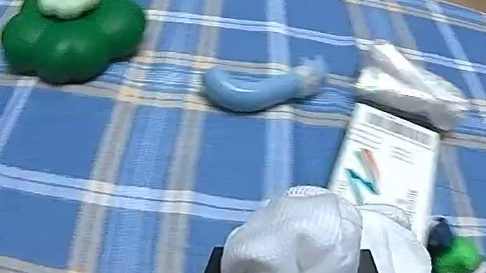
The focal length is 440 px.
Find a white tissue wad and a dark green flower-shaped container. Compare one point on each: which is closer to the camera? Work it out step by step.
White tissue wad: at (396, 83), depth ≈ 25.7 cm
Dark green flower-shaped container: at (58, 51), depth ≈ 21.5 cm
Depths: 21.5 < 25.7
Closer: dark green flower-shaped container
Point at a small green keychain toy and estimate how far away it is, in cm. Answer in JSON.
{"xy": [455, 261], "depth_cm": 18.9}
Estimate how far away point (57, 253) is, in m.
0.17
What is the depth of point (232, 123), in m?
0.24
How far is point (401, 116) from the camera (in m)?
0.27
